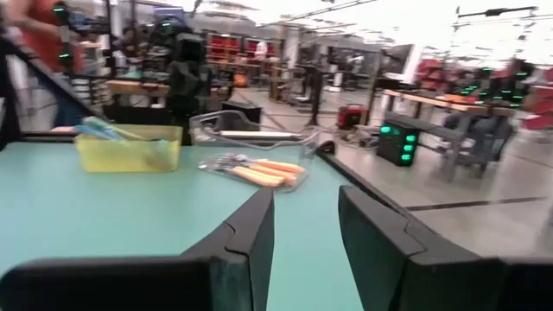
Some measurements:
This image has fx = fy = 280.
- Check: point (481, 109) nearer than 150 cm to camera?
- Nope.
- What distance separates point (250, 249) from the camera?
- Estimated at 6.1 cm.
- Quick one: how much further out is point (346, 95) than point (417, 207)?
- The gap is 283.6 cm.
